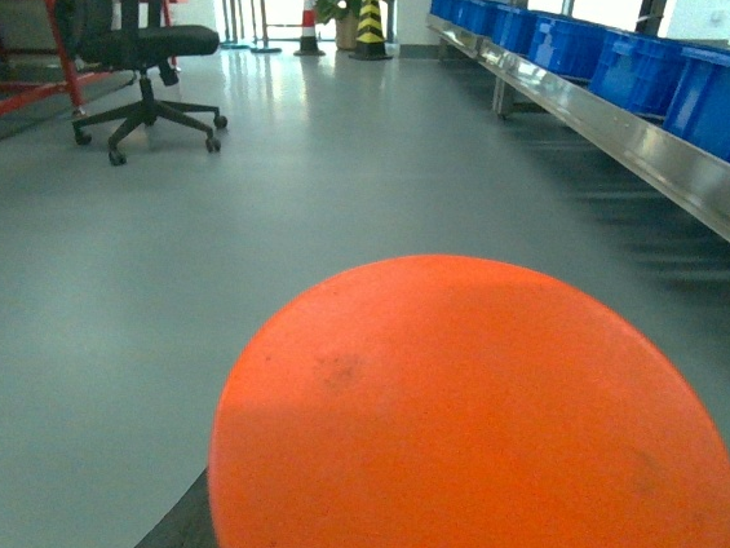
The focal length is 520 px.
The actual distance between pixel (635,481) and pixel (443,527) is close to 1 in.
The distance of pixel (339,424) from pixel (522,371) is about 1 in.
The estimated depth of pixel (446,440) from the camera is 3 in.
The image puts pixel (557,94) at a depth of 61 in.
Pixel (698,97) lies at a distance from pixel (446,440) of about 46 in.
